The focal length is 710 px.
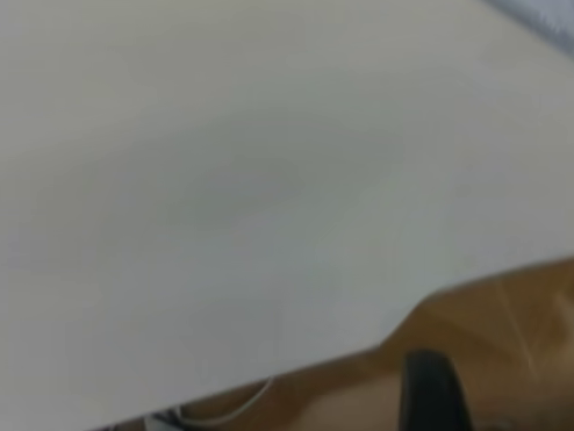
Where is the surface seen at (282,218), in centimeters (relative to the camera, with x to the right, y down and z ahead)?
(-0.3, 0.2, 48.1)

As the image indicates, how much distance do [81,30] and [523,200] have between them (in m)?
0.333

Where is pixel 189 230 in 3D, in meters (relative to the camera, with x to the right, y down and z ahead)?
(-0.065, 0.010, 0.480)

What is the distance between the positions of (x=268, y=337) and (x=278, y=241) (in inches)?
2.55

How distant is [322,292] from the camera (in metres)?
0.466

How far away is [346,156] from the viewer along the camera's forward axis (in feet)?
1.619

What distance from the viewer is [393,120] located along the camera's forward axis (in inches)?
19.73

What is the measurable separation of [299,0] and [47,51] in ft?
0.603

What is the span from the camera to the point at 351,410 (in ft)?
4.097

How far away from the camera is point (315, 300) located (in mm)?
464

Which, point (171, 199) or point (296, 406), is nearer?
point (171, 199)

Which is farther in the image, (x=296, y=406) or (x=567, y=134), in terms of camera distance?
(x=296, y=406)

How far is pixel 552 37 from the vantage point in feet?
1.702

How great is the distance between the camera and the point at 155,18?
52.6 cm

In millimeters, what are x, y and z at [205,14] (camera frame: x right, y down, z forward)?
(-59, -146, 527)

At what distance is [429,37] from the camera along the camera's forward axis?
0.518 m

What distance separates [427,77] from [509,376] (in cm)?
92.3

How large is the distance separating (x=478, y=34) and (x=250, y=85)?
0.555 feet

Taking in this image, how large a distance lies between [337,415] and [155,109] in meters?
0.875

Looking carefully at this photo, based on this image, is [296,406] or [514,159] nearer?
[514,159]

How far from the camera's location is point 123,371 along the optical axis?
45.3 centimetres
